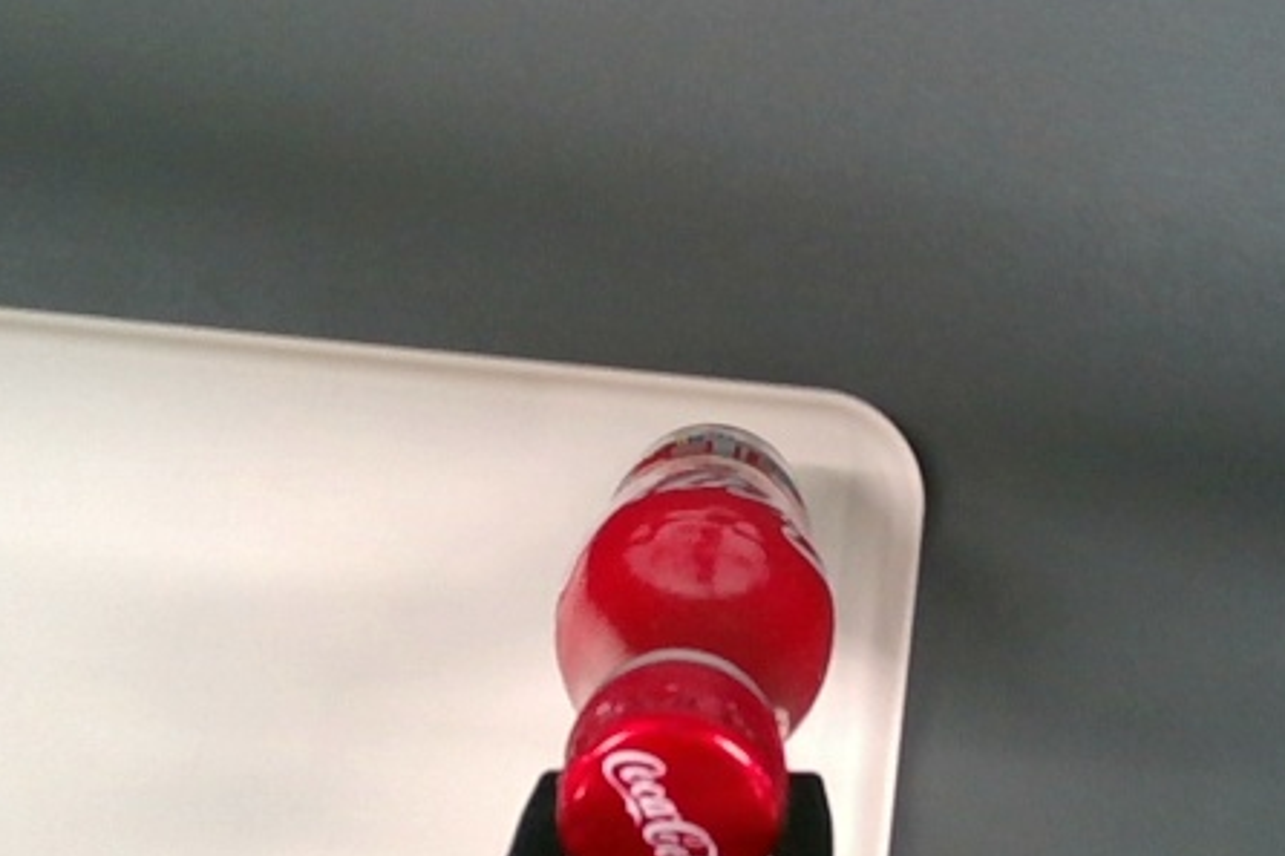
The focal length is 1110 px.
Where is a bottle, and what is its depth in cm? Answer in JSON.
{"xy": [695, 609], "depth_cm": 16.7}
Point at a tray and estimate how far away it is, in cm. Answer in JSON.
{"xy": [177, 609], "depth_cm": 36.8}
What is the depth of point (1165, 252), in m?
0.37
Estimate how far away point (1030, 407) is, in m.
0.37
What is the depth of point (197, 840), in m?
0.36
